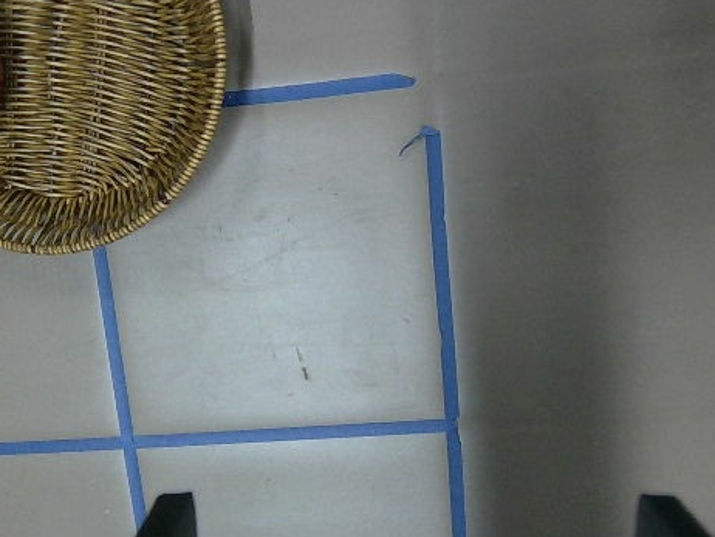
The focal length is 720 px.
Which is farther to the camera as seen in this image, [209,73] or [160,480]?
[160,480]

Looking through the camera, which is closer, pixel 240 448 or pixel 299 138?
pixel 299 138

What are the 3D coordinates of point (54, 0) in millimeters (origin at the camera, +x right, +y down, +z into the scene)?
(-196, -173, 463)

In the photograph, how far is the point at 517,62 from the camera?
45.3 centimetres

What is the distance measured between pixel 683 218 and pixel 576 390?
0.130 metres

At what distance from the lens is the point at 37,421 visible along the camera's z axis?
1.700 feet

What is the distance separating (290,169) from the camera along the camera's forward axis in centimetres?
47.5

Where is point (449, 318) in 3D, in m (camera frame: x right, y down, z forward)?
(0.062, 0.033, 0.483)

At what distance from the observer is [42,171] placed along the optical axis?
48.1 centimetres

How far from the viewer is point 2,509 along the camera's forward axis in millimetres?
533

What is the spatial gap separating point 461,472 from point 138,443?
0.232m

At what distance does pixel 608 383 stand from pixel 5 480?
441mm

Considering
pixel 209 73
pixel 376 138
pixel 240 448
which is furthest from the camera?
pixel 240 448

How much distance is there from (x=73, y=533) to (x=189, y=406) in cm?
14.0

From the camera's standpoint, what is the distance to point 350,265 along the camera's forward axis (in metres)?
0.482

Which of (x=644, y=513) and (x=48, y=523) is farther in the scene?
(x=48, y=523)

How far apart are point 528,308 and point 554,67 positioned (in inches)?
6.08

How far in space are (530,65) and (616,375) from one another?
210 mm

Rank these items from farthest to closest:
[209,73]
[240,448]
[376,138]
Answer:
[240,448]
[376,138]
[209,73]

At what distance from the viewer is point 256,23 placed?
461 mm

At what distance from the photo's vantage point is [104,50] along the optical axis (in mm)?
465

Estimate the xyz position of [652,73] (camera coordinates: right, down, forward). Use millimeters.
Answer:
(181, -120, 448)

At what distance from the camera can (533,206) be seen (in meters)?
0.467
